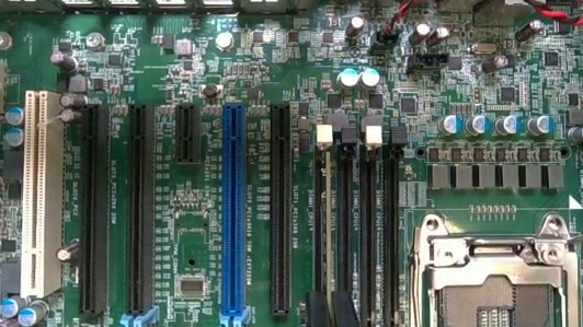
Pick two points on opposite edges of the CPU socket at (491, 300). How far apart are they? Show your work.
True size ≈ 7.5 cm
Opposite edges: (413, 300), (579, 300)
Size in pixels = 579 - 413 = 166 px
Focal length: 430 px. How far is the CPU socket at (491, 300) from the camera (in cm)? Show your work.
Depth = focal length * true size / size in pixels = 430 * 7.5 / 166 = 19.4 cm
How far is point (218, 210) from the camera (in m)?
0.19
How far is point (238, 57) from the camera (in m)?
0.20
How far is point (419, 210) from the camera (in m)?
0.19
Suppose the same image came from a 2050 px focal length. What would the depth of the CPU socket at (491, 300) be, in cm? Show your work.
Depth = focal length * true size / size in pixels = 2050 * 7.5 / 166 = 92.6 cm
